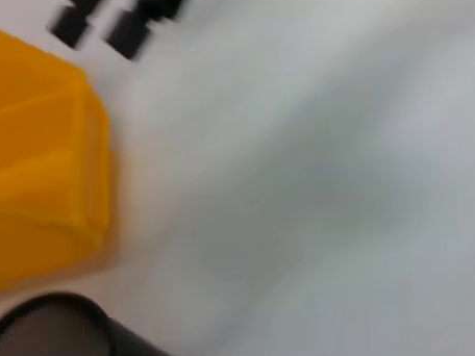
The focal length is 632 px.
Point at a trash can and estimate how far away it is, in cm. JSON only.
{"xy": [9, 159], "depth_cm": 53.3}
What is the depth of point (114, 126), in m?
0.56
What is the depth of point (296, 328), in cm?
39.6
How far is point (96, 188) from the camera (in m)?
0.45
